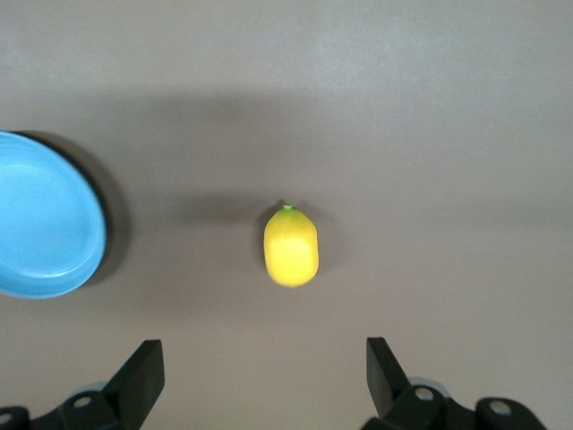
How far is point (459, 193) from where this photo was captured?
0.389m

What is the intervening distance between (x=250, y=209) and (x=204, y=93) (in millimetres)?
133

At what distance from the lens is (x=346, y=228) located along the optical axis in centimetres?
40.7

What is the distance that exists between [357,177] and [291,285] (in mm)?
139

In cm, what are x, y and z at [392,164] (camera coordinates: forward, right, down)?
(37.8, 11.4, -5.7)

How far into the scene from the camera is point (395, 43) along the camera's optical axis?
33.6 centimetres

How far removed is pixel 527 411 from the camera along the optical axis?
0.311 feet

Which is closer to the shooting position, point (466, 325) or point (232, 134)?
point (232, 134)

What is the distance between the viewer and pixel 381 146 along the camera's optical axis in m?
0.372

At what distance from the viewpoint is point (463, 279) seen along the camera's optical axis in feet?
1.401

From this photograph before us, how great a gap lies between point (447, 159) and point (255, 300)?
0.283 meters

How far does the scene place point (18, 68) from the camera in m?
0.352

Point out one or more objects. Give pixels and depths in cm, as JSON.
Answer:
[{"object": "lemon", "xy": [291, 247], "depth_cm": 34.9}]

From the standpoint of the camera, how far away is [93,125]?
37.1cm

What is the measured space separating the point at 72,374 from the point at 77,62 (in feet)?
1.394

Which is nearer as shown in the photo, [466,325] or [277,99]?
[277,99]

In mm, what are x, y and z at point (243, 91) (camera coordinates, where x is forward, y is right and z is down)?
(355, -46, -128)

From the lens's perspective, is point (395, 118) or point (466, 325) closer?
point (395, 118)
